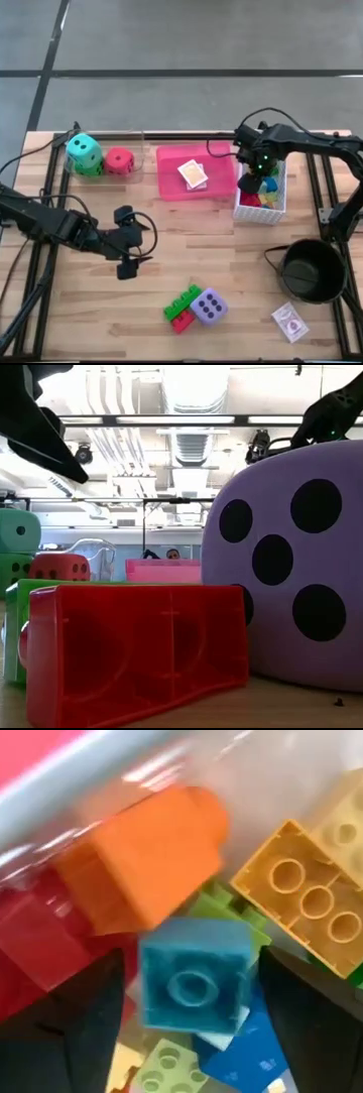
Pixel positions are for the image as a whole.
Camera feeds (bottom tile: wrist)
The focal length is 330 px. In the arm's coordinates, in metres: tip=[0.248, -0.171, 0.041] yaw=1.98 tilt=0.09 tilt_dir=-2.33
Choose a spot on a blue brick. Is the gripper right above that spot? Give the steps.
Blue brick: pixel (194, 986)
Where the gripper would land: (200, 966)
Offset right in the image ≈ -0.003 m
Offset up in the image ≈ -0.003 m
Image right, in the arm's axes = (cos(yaw), sin(yaw)) = (cos(1.98), sin(1.98)) = (-0.398, 0.917)
Image up, in the arm's axes = (-sin(yaw), cos(yaw)) = (-0.917, -0.398)
Move = offset right · image right + offset up · image up = -0.003 · (-0.398, 0.917) + (-0.003) · (-0.917, -0.398) = (0.004, -0.002) m
Goal = tip + move = (0.248, -0.171) + (0.004, -0.002) = (0.252, -0.173) m
Distance to move = √(0.004² + (-0.002)²) = 0.004 m
Lined up (within 0.02 m)? 0.004 < 0.02, so yes
